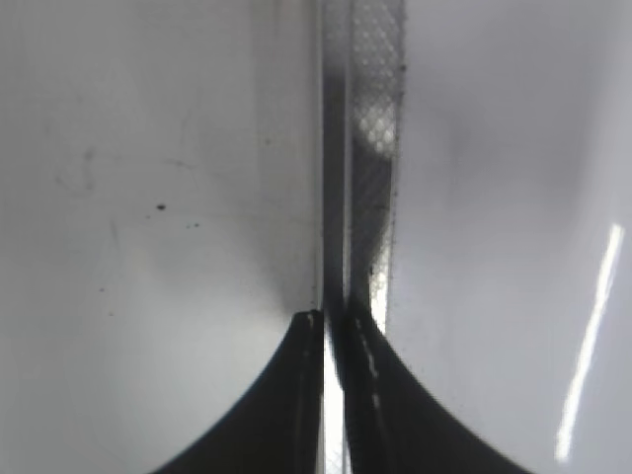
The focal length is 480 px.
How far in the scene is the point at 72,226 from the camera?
11.3 centimetres

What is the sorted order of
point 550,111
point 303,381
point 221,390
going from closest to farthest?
point 303,381, point 550,111, point 221,390

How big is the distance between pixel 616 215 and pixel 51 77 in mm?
131

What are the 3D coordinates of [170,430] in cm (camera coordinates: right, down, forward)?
(-4.1, 5.9, 13.9)

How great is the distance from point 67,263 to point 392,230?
0.078 metres

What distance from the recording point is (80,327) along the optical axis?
0.124 meters

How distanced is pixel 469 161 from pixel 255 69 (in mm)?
52

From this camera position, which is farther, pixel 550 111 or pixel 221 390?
pixel 221 390

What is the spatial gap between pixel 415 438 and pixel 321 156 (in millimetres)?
62

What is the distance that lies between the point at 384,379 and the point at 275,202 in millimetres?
47

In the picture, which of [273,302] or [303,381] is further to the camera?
[273,302]

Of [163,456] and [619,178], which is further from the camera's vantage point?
[163,456]

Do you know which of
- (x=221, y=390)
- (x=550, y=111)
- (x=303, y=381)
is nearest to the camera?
(x=303, y=381)

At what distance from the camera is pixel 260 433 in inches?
2.82

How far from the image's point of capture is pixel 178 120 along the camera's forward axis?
0.342 feet

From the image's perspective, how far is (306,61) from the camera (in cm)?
10.2

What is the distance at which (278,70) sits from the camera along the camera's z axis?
4.01 inches

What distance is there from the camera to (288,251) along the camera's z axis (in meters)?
0.119

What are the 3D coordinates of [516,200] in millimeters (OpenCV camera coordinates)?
(48, -5, 116)

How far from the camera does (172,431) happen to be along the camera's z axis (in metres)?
0.139

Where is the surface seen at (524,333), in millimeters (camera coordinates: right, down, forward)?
(56, 30, 132)

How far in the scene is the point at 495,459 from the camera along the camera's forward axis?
0.065 metres
